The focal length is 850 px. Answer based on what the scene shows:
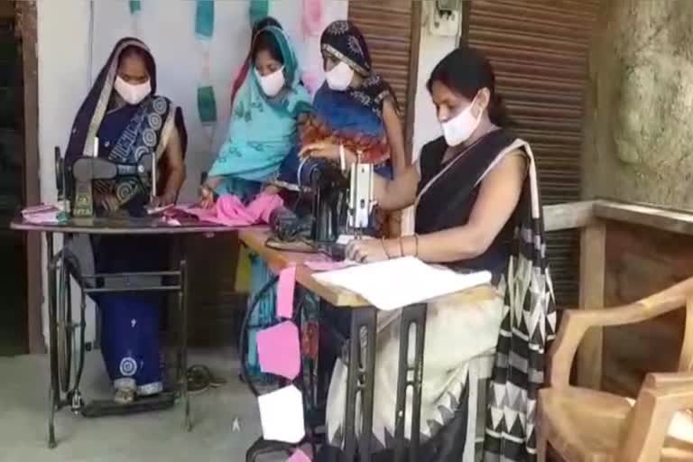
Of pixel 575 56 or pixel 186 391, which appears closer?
pixel 186 391

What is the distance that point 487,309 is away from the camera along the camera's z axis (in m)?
2.24

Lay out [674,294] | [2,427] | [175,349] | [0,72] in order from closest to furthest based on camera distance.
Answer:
[674,294], [2,427], [175,349], [0,72]

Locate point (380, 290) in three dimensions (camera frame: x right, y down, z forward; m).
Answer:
(0.08, 0.13, 1.92)

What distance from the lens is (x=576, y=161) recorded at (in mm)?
3822

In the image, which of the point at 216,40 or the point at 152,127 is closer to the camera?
the point at 152,127

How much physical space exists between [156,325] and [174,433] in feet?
1.47

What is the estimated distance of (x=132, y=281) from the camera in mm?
2883

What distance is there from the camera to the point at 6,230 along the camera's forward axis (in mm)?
5656

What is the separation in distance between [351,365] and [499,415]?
551mm

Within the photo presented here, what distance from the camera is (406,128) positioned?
3.96 metres

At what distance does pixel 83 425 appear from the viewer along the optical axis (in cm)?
294

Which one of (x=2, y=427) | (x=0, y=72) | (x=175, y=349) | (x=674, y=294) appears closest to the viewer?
(x=674, y=294)

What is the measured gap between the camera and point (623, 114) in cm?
330

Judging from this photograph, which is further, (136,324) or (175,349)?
(175,349)

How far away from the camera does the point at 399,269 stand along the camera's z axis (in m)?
2.07

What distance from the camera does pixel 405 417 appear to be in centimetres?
214

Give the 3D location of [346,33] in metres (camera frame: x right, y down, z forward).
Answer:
(0.00, -0.68, 2.96)

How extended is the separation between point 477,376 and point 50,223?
1.39m

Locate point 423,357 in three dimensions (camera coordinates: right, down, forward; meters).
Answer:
(0.19, 0.32, 2.12)

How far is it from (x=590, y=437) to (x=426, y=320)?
467 mm

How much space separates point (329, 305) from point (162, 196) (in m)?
1.17

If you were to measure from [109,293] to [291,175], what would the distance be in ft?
2.52
